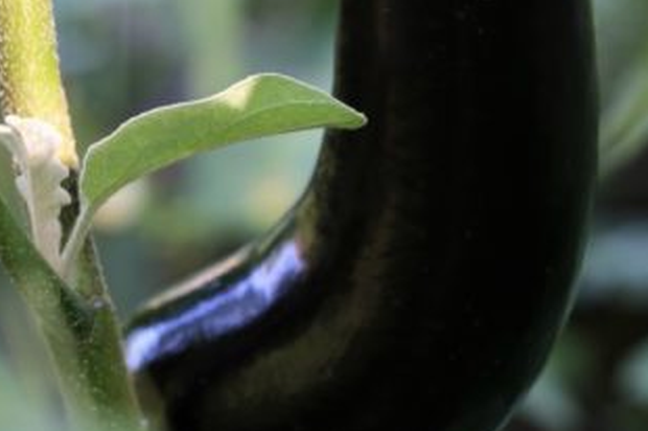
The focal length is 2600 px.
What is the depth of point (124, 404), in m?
0.61
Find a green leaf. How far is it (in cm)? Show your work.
Location: (207, 130)
Opposite edges: (82, 166), (329, 95)
Apparent size = √((329 − 82)² + (166 − 95)²) = 257 px
Physical size ≈ 5.5 cm
Distance from the camera = focal length × physical size / apparent size = 2600 × 5.5 / 257 = 55.6 cm
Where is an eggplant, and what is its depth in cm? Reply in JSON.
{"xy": [404, 218], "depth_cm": 64.0}
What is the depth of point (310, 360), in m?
0.67
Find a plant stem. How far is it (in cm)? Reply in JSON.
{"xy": [49, 103], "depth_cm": 59.9}
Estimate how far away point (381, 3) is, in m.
0.62
